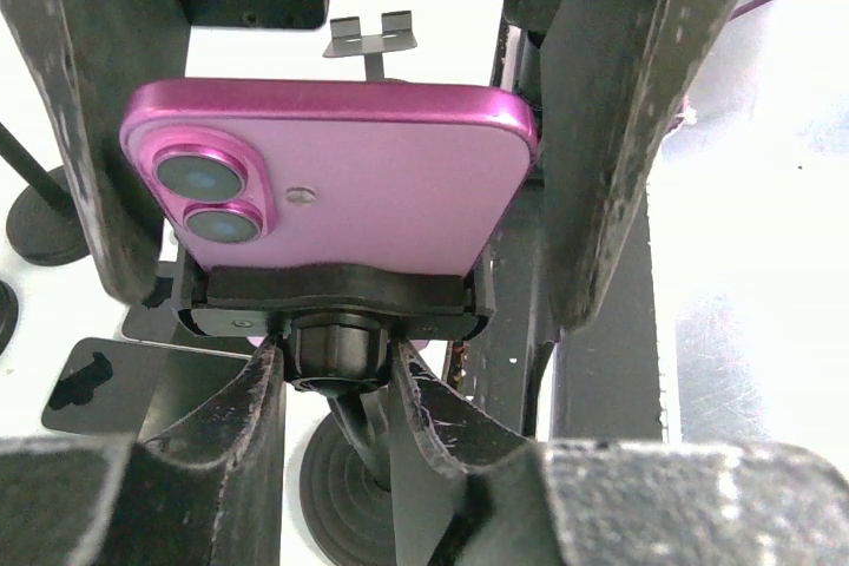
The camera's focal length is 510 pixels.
Give me the range from the camera to the purple phone located at (302, 171).
The purple phone located at (302, 171) appears at a camera distance of 86mm.
Before I go further, how long is the purple phone located at (302, 171)?
Based on the photo, the length of the purple phone located at (302, 171) is estimated at 64mm.
